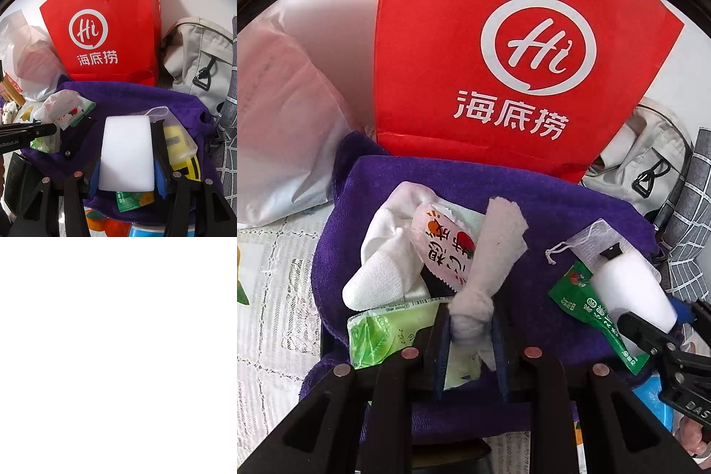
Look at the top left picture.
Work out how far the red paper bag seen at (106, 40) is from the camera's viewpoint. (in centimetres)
roughly 15.8 centimetres
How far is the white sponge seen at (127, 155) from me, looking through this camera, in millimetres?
roughly 100 millimetres
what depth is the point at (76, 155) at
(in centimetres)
roughly 17.9 centimetres
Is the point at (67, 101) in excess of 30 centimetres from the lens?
no
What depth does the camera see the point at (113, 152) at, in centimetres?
roughly 10.3 centimetres
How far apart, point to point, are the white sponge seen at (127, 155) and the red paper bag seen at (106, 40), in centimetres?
roughly 18.0 centimetres
